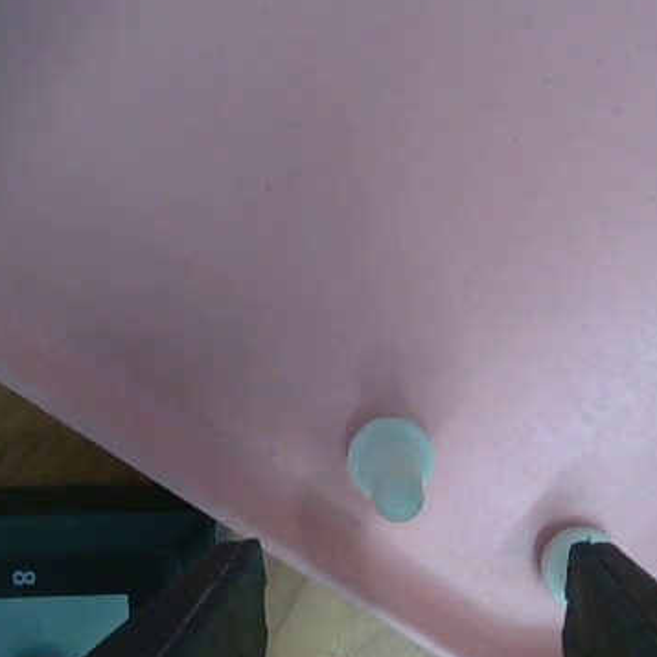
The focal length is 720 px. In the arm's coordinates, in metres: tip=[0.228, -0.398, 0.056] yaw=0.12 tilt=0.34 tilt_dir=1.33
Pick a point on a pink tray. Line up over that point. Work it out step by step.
Pink tray: pixel (600, 181)
Spot straight below the gripper: (393, 493)
Gap right in the image: about 0.038 m
Gap up in the image: about 0.057 m
Image right, in the arm's axes = (cos(yaw), sin(yaw)) = (cos(0.12), sin(0.12)) = (0.993, 0.120)
Image up, in the arm's axes = (-sin(yaw), cos(yaw)) = (-0.120, 0.993)
Move = gap right * image right + gap up * image up = 0.038 * (0.993, 0.120) + 0.057 * (-0.120, 0.993) = (0.031, 0.061) m
Goal = tip + move = (0.228, -0.398) + (0.031, 0.061) = (0.259, -0.337) m
Length of the move = sqrt(0.031^2 + 0.061^2) = 0.068 m
Lined up before moving (within 0.02 m)? 0.068 >= 0.02, so no
